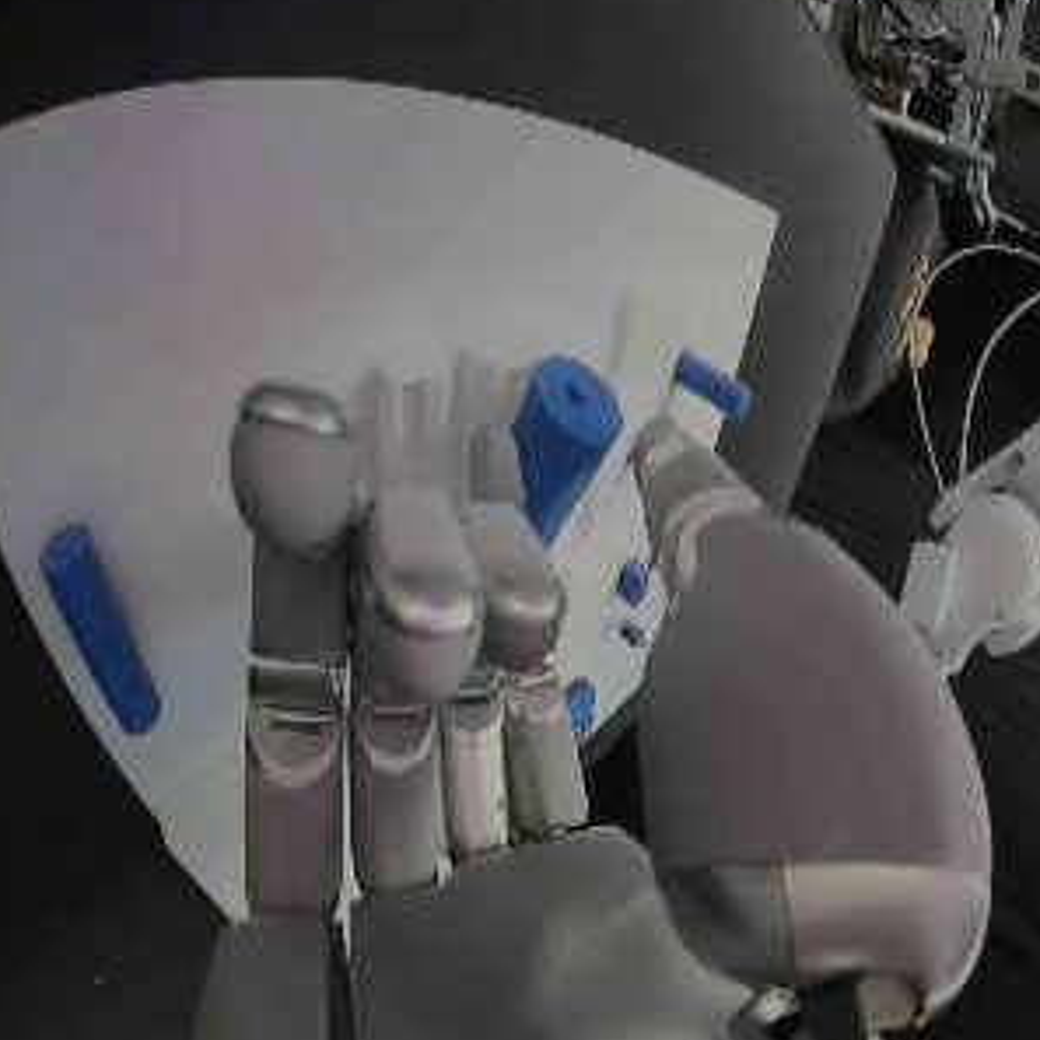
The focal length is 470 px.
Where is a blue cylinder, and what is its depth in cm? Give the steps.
Position in the image: (565, 421)
Endpoints: (516, 425), (592, 469)
Size in the image = √((592 − 516)² + (469 − 425)²) = 88 px
Real size ≈ 2.9 cm
Distance from the camera = focal length × real size / size in the image = 470 × 2.9 / 88 = 15.5 cm
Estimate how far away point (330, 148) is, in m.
0.089
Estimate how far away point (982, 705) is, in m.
1.208
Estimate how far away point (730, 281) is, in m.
0.260
